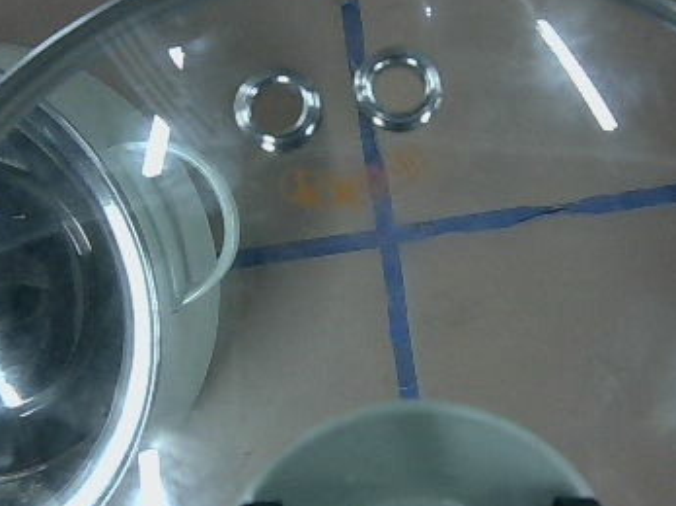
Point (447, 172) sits 475 mm from the camera.
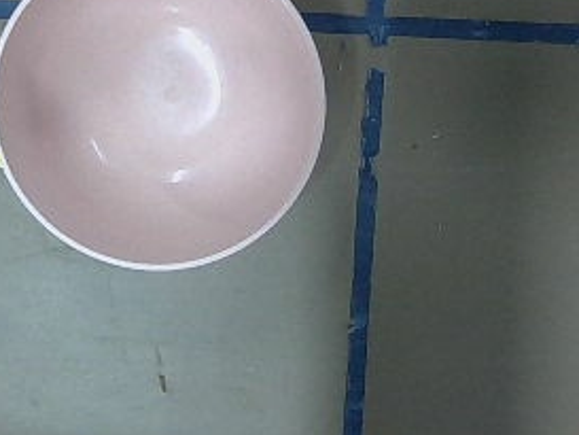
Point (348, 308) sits 524 mm from the camera.
